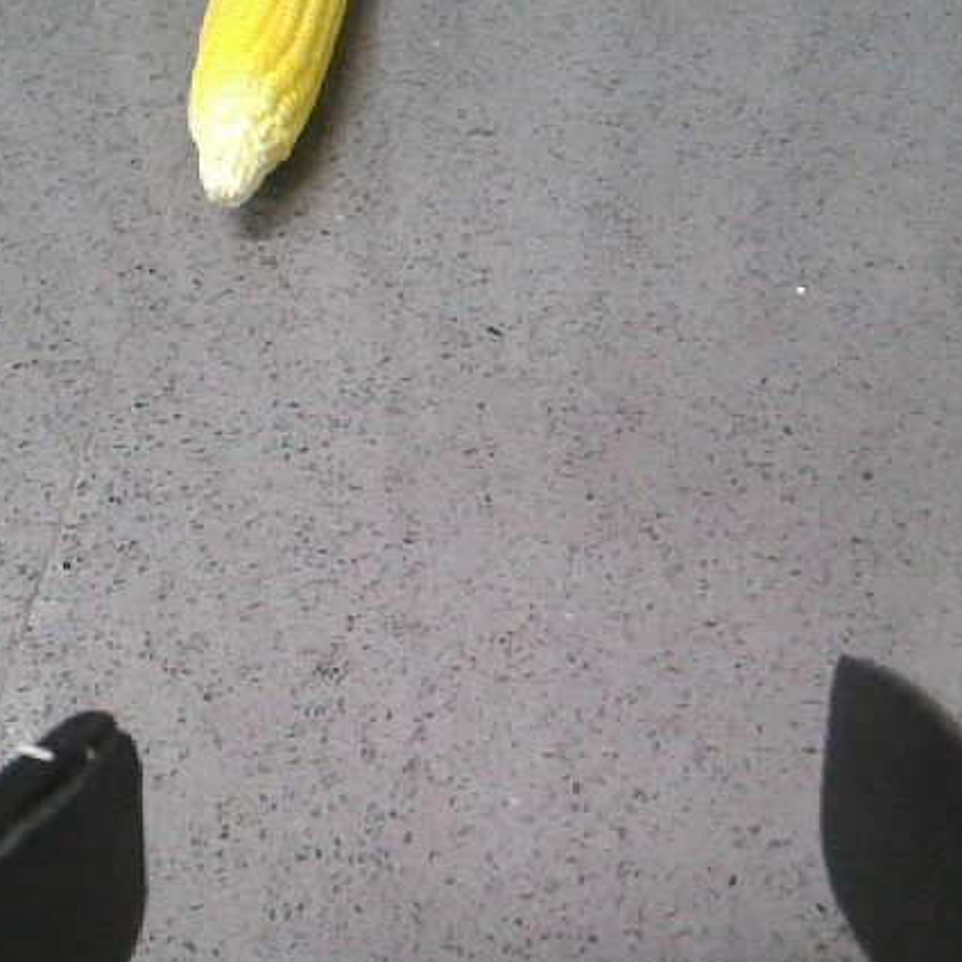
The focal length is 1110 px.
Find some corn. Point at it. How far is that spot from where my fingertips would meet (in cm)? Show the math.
Where the fingertips would meet: at (496, 784), depth ≈ 11.7 cm
Corn: at (272, 19), depth ≈ 41.3 cm
Forward = object depth - fingertip depth = 41.3 - 11.7 = 29.6 cm
Right of the fingertips ≈ -7.5 cm
Down from the fingertips ≈ -20.1 cm
Total distance = √(forward² + right² + down²) = √(29.6² + (-7.5)² + (-20.1)²) = 36.6 cm
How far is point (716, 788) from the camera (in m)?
0.275
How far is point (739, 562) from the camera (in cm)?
31.5
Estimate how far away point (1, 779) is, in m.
0.097
